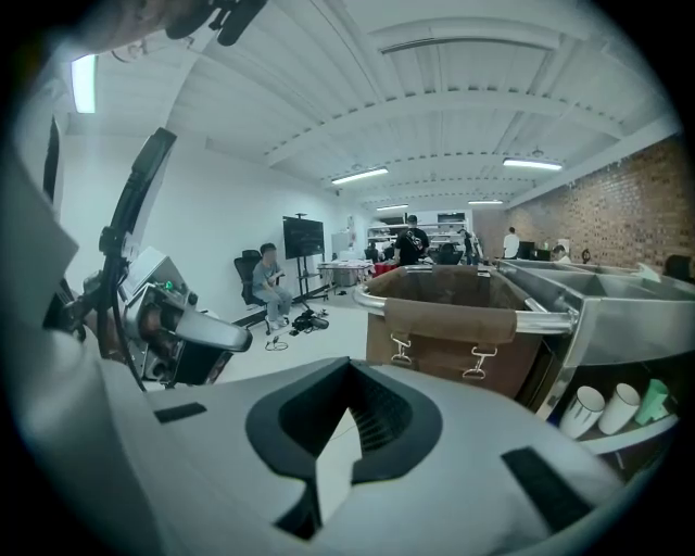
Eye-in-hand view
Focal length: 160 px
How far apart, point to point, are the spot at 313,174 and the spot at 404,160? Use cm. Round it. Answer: Just about 208 cm.
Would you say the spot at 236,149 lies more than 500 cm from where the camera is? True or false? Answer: False
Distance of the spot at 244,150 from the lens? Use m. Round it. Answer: That's 2.17 m.
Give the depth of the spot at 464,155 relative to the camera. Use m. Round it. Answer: About 2.48 m from the camera.
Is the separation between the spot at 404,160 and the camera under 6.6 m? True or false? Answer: True
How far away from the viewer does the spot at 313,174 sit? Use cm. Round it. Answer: Around 345 cm.
